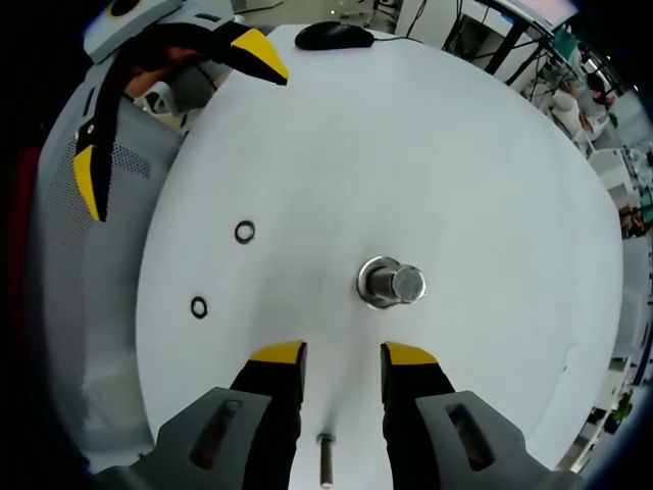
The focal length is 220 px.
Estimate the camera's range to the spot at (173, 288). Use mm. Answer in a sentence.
The spot at (173, 288) appears at a camera distance of 155 mm.

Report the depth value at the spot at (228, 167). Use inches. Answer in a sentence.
The spot at (228, 167) appears at a camera distance of 6.7 in.

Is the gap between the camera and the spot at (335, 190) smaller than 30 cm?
Yes.

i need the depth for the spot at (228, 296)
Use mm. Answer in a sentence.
Looking through the camera, the spot at (228, 296) is about 155 mm away.

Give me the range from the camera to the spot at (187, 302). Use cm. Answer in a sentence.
Along the camera's viewing axis, the spot at (187, 302) is 15.3 cm out.

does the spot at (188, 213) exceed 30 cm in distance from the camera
No.

